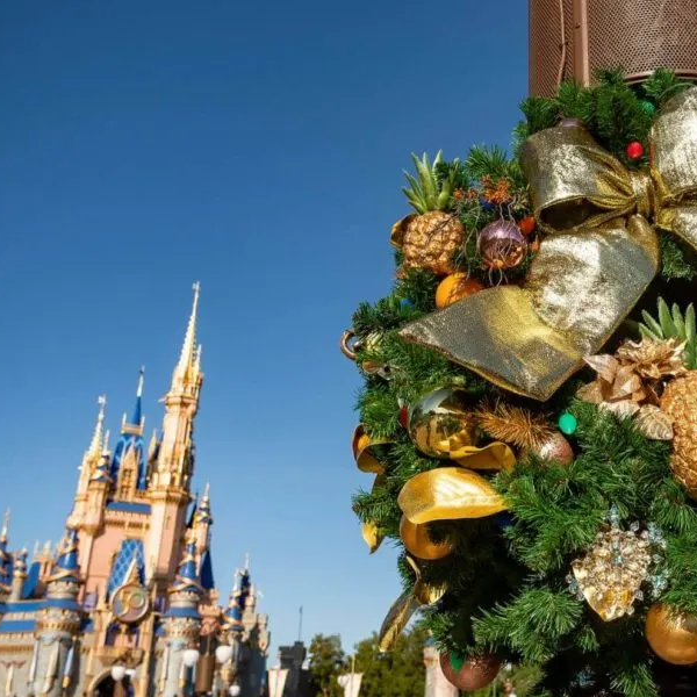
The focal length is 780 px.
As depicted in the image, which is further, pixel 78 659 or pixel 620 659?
pixel 78 659

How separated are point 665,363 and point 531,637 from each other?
76 centimetres

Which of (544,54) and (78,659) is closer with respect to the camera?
(544,54)

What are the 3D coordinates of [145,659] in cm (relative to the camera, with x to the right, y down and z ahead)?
(-1112, 1705, 4260)

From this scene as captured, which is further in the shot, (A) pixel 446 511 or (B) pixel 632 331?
(B) pixel 632 331

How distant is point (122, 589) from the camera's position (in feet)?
144

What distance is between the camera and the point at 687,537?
6.01 ft

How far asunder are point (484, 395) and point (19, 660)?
4686 centimetres

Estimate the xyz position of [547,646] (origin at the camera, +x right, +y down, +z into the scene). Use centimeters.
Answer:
(49, 73, 191)

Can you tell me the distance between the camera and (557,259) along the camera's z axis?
92.1 inches

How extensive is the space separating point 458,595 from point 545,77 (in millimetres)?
2081

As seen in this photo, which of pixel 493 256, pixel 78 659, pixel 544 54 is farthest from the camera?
pixel 78 659

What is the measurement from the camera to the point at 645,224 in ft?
7.92

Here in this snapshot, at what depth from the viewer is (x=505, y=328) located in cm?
210

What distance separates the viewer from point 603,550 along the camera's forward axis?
1.79 metres

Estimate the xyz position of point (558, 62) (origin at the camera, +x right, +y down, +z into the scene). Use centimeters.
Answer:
(83, -113, 308)

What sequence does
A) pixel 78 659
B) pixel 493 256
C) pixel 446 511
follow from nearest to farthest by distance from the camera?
1. pixel 446 511
2. pixel 493 256
3. pixel 78 659

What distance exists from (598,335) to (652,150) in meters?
0.69

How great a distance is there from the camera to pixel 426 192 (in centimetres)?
264

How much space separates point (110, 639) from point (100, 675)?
1928 mm

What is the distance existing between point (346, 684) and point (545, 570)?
13244 mm

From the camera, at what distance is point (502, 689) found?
114 ft

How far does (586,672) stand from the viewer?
2.61 meters
